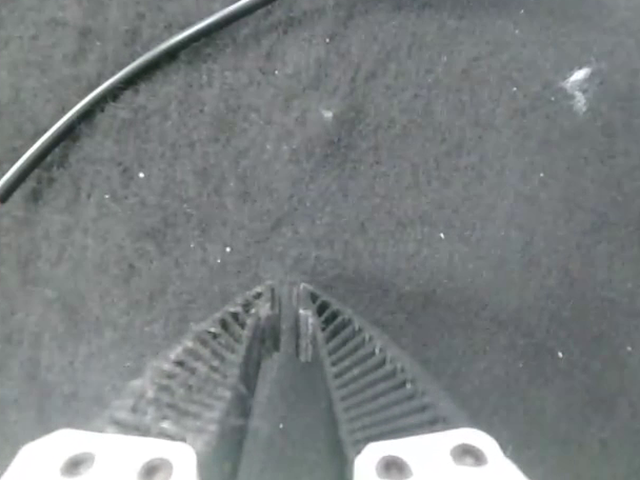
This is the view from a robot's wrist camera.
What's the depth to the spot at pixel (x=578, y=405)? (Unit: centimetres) 13.4 centimetres
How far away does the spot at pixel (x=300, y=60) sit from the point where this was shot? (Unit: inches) 5.5 inches
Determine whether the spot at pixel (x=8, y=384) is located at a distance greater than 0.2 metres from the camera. no
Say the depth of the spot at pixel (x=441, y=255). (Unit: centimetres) 13.7 centimetres
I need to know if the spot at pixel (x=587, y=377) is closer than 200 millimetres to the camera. yes
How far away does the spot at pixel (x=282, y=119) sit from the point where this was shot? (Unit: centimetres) 13.9 centimetres
